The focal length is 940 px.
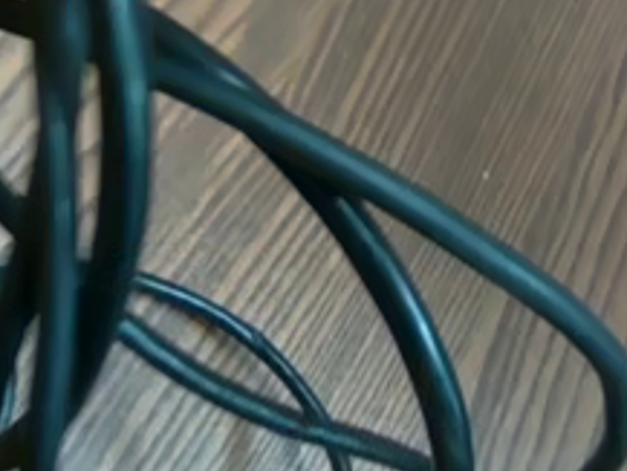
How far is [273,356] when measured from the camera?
0.249m

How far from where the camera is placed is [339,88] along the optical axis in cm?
28.1

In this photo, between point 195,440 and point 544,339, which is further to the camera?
point 544,339

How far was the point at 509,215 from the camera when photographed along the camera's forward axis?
0.307 metres

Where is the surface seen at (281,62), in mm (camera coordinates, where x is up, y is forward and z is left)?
(49, 272, 10)

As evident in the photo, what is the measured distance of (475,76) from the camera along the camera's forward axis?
1.012 ft

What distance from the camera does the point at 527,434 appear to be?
0.974ft

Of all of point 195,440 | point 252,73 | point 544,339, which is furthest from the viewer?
point 544,339

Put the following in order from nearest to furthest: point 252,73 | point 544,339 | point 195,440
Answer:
point 195,440
point 252,73
point 544,339

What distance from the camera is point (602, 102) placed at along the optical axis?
33.5 centimetres

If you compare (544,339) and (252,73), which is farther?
(544,339)

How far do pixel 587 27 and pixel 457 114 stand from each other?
0.065m

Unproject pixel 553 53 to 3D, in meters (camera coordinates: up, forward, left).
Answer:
(0.058, 0.327, -0.074)

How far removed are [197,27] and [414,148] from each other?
75 mm

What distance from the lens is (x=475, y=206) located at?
0.986ft

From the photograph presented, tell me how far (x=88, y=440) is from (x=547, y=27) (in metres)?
0.201

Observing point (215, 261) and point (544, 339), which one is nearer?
point (215, 261)

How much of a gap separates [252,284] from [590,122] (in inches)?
5.39

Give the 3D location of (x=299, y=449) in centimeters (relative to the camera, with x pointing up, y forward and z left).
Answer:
(-5.8, 25.5, 0.4)

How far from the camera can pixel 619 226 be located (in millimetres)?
330

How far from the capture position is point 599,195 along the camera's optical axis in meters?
0.328

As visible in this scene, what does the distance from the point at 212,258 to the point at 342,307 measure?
0.042 metres
